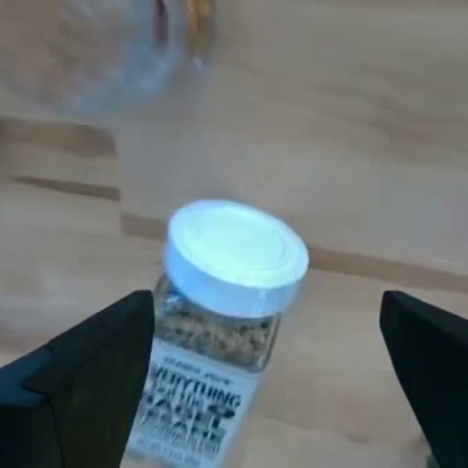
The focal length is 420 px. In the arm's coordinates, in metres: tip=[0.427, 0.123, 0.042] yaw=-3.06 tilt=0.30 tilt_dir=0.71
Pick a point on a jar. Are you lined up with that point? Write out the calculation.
Jar: pixel (86, 53)
Going straight down, the gripper lands at: (293, 222)
Error right in the picture ≈ -0.070 m
Error up in the picture ≈ 0.053 m
Picture right, in the arm's axes = (cos(yaw), sin(yaw)) = (cos(-3.06), sin(-3.06)) = (-0.997, -0.082)
Picture up, in the arm's axes = (-sin(yaw), cos(yaw)) = (0.082, -0.997)
Move = error right × picture right + error up × picture up = -0.070 × (-0.997, -0.082) + 0.053 × (0.082, -0.997) = (0.074, -0.047) m
New position = tip + move = (0.427, 0.123) + (0.074, -0.047) = (0.501, 0.076) m
Distance to move = √(0.074² + (-0.047)²) = 0.088 m
Lined up (within 0.02 m)? 0.088 ≥ 0.02, so no
